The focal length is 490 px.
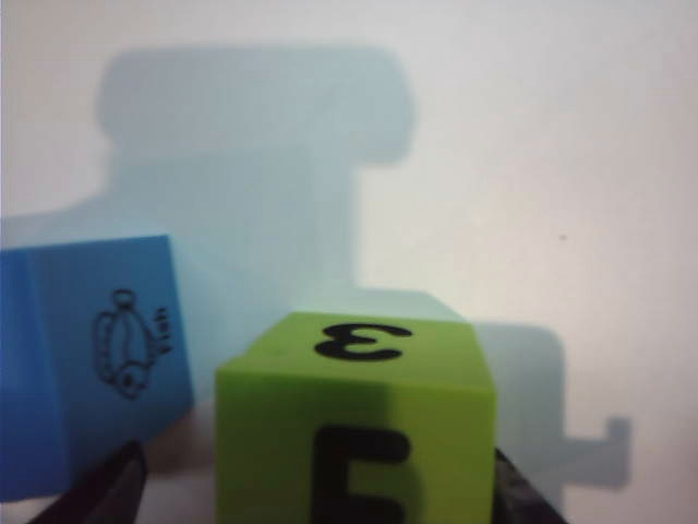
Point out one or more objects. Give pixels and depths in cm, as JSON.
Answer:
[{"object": "blue cube", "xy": [92, 354], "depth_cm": 10.2}]

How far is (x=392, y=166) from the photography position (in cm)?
12.9

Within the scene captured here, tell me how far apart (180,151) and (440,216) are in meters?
0.073

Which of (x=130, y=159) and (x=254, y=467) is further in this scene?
(x=130, y=159)

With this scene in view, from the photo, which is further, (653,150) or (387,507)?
(653,150)

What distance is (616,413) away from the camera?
0.128 m

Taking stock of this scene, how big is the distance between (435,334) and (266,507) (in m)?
0.052

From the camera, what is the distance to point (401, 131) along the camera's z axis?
12.8cm

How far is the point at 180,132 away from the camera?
0.136 metres

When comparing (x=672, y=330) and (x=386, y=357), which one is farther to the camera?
(x=672, y=330)

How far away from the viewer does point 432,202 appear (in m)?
0.129

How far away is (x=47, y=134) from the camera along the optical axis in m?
0.142

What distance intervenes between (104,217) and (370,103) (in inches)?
3.22

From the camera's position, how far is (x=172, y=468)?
148 millimetres

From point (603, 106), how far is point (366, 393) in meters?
0.092

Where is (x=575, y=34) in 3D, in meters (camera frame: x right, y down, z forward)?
(0.052, -0.055, 0.120)

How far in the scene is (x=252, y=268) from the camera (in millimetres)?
138

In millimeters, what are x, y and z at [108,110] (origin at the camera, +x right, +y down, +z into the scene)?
(-69, -42, 138)
